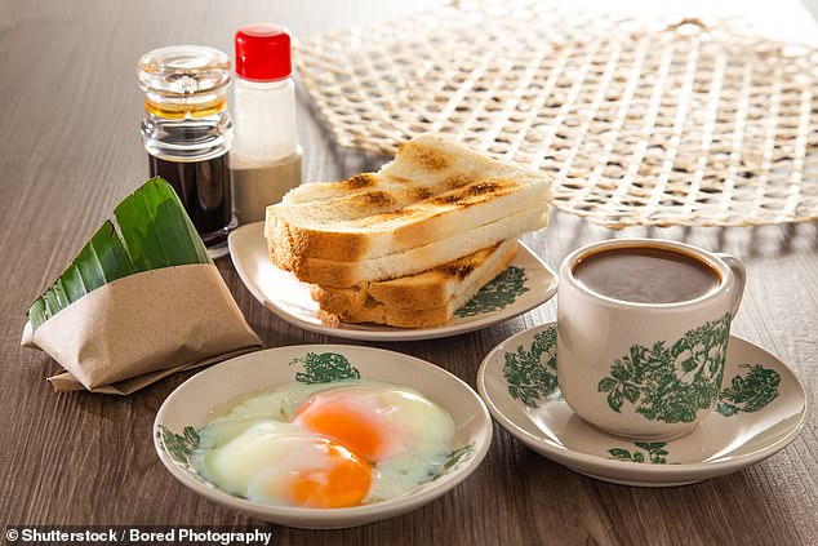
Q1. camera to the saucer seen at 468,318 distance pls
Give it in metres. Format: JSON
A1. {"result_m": 0.854}

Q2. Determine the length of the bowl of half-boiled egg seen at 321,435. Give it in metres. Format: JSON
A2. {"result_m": 0.142}

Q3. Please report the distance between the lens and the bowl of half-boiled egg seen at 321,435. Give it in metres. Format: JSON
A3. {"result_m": 0.729}

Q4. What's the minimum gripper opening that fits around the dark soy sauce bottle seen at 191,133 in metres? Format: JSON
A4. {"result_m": 0.047}

